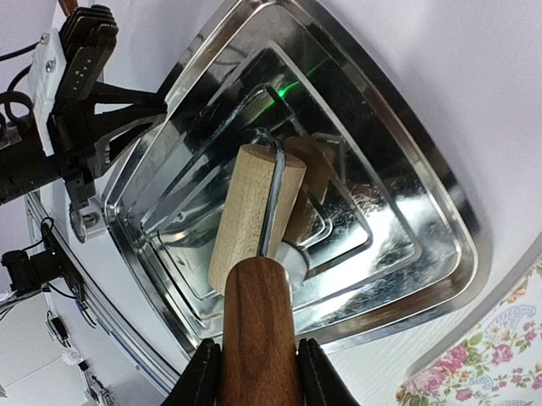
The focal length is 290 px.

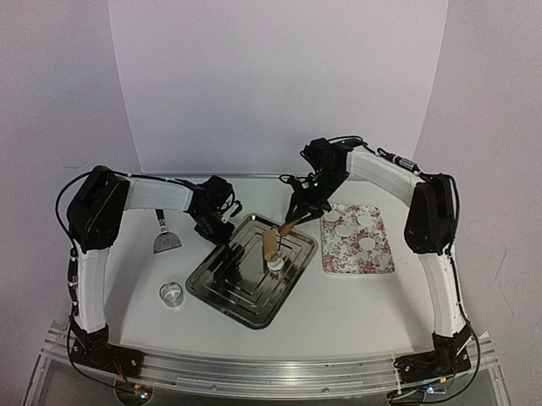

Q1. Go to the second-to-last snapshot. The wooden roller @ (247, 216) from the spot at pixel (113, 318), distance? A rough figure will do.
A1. About 411 millimeters

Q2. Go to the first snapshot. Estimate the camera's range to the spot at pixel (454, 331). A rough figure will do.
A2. About 160 millimeters

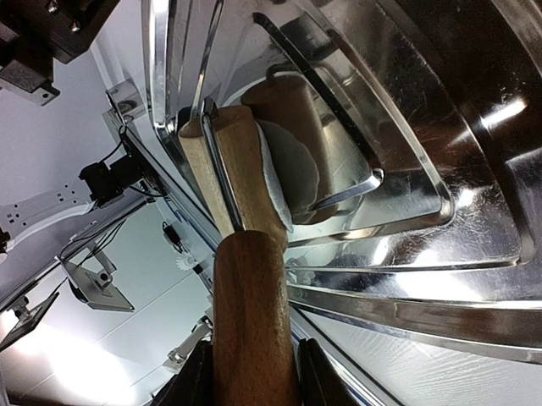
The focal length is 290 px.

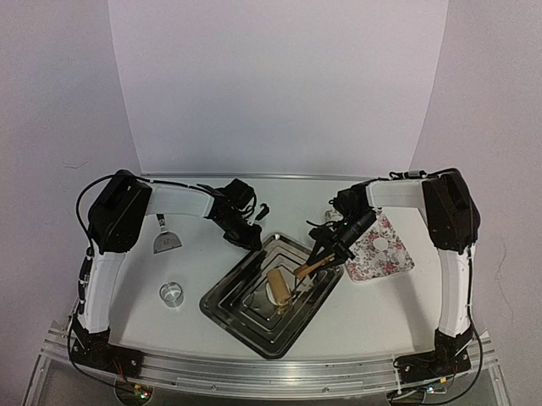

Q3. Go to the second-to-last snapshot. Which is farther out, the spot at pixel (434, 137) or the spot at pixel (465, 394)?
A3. The spot at pixel (465, 394)

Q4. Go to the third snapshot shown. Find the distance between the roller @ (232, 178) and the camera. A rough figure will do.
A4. About 148 millimeters

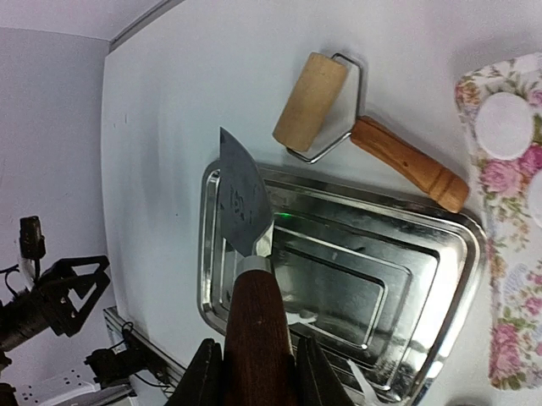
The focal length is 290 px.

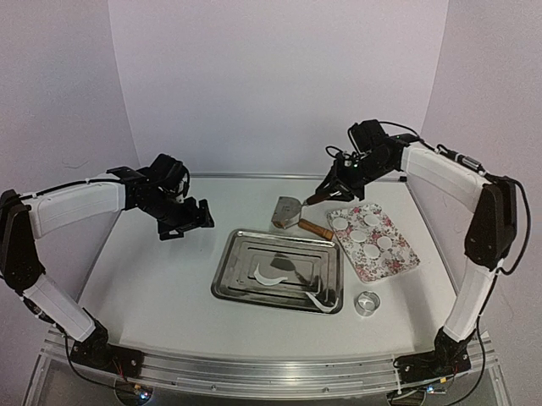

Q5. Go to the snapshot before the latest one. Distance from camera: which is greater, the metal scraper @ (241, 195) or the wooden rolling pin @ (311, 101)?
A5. The wooden rolling pin

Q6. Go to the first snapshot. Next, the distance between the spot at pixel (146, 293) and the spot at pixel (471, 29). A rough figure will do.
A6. About 420 millimeters

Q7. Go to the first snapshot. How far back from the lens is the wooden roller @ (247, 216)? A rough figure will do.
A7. About 163 millimeters

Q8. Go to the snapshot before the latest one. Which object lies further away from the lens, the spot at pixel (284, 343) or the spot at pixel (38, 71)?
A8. The spot at pixel (38, 71)

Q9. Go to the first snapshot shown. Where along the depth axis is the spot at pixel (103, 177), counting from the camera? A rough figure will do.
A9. About 343 millimeters

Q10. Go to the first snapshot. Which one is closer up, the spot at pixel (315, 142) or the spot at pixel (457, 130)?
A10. The spot at pixel (457, 130)

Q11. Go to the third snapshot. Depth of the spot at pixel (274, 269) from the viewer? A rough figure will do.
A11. About 110 millimeters

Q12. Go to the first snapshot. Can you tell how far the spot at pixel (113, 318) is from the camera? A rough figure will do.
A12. About 428 millimeters

